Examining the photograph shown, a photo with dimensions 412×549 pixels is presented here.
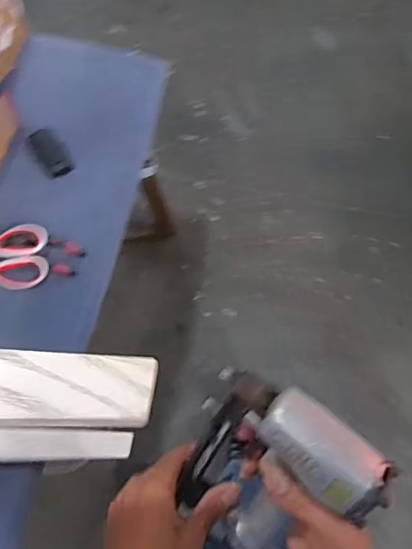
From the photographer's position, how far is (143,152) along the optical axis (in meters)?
0.891

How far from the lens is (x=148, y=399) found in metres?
0.239

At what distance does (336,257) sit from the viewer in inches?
63.95

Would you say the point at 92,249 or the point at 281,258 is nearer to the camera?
the point at 92,249

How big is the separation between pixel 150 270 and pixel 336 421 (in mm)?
1192

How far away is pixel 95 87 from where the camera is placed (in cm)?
84.2

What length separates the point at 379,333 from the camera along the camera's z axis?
1599 millimetres

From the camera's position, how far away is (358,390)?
4.821 feet

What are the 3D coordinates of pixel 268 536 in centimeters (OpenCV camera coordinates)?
(4.9, 21.9, 43.8)

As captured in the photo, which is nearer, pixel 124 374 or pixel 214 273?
pixel 124 374

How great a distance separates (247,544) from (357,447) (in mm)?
145

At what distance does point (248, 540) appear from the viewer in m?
0.444

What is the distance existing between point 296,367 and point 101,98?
1.009m

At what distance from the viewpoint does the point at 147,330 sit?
1.504 meters

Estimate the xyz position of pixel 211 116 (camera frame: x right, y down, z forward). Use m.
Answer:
(0.015, -0.706, 1.970)

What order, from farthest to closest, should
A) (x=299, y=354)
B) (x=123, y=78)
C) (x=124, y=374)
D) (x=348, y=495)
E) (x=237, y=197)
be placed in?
(x=237, y=197)
(x=299, y=354)
(x=123, y=78)
(x=348, y=495)
(x=124, y=374)

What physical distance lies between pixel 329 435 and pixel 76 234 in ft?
1.774

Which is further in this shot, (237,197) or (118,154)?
(237,197)

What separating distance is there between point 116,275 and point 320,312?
0.666 m

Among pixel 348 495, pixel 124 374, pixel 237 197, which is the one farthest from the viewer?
pixel 237 197

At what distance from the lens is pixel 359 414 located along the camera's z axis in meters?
1.449

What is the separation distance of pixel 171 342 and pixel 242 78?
119.9cm

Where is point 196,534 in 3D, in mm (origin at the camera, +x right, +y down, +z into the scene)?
(-12, 217, 429)
